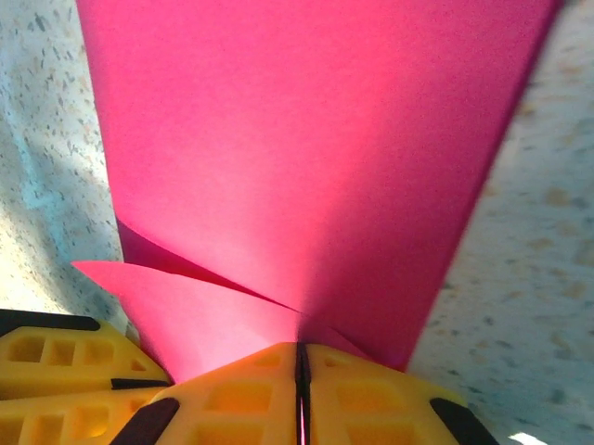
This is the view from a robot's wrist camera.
Question: What's the camera's distance to the point at x=445, y=362 (m)?
Answer: 0.071m.

Question: Taking 0.096m as the threshold, is the point at x=53, y=317 beyond it from the camera?
Answer: Yes.

Question: What is the depth value of the point at x=479, y=360 (m)?
Answer: 0.067m.

Question: The point at x=6, y=197 — depth (m)?
Answer: 0.173m.

Question: Please report how much more distance separates the camera from the point at x=285, y=123 than from the point at x=537, y=170. I need it in m.
Answer: 0.020m.

